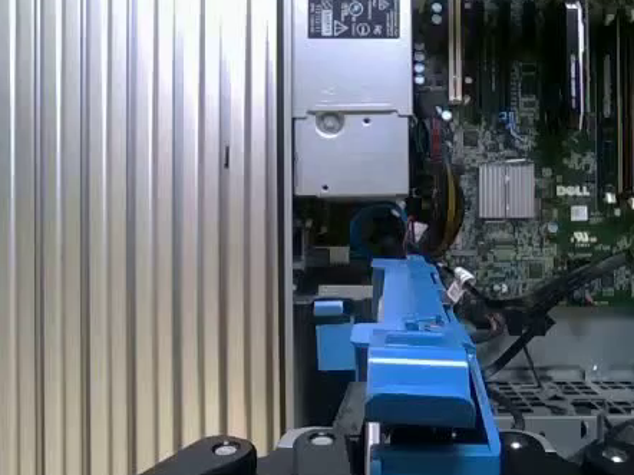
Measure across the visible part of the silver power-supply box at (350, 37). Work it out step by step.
Actual size ≈ 6.9 cm
Edge pixels: (284, 37), (410, 37)
Apparent size = 410 - 284 = 126 px
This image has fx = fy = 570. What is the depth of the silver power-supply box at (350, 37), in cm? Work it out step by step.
Distance = focal length × actual size / apparent size = 570 × 6.9 / 126 = 31.2 cm
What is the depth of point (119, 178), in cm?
47.3
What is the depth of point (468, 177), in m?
0.45
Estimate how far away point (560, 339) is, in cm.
46.5
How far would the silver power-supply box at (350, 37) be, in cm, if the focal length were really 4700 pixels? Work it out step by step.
Distance = focal length × actual size / apparent size = 4700 × 6.9 / 126 = 257.4 cm
